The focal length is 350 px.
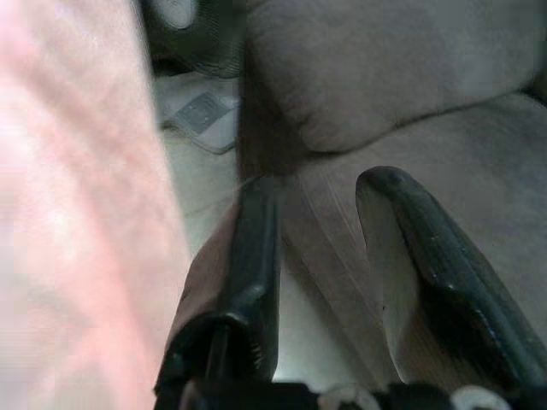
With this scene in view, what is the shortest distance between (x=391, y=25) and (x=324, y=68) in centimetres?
12.7

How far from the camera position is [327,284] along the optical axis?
1.712 ft

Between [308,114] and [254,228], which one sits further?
[308,114]

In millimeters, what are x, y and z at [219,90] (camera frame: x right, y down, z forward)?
(-138, -277, 892)

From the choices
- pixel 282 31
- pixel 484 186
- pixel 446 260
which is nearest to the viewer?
pixel 446 260

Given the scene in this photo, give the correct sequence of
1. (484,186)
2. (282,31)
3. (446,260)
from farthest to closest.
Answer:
(484,186) > (282,31) > (446,260)

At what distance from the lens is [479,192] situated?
0.468 meters

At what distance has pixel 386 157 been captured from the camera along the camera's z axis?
48.7 cm

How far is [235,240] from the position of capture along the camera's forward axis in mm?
64

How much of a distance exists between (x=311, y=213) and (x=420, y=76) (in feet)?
0.804

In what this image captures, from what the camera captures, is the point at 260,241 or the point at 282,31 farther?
the point at 282,31

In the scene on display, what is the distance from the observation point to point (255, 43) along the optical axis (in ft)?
1.399

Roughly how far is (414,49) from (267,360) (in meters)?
0.505

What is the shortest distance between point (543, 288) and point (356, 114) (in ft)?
1.002

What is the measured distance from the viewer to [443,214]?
0.071 meters

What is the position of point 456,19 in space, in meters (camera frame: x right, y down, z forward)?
(0.275, -0.267, 0.514)

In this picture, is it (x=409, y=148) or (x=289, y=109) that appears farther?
(x=409, y=148)

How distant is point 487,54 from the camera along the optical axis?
1.859 feet

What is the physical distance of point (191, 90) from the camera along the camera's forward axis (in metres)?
0.949

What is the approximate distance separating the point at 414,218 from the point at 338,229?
16.25 inches

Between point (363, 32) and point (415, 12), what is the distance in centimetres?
10.5

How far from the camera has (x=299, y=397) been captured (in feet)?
0.163

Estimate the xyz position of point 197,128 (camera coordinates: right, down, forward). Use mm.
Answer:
(-198, -185, 917)
